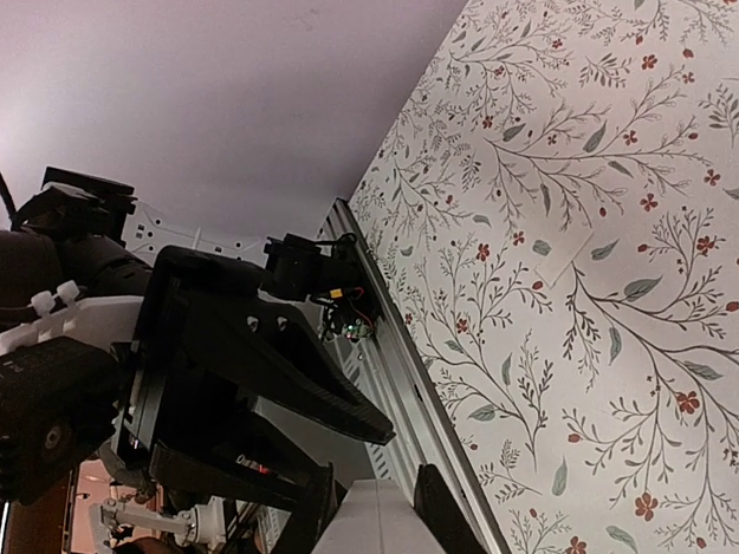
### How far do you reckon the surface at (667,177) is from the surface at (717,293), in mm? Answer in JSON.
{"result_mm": 96}

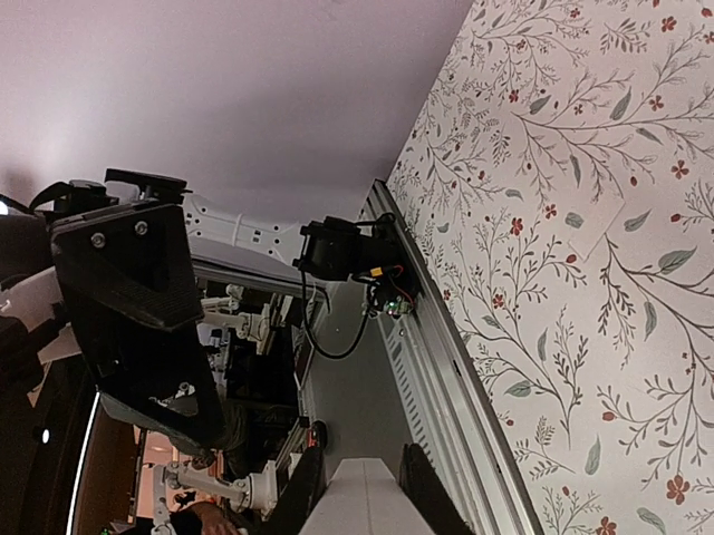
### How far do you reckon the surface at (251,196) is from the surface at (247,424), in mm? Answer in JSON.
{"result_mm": 2466}

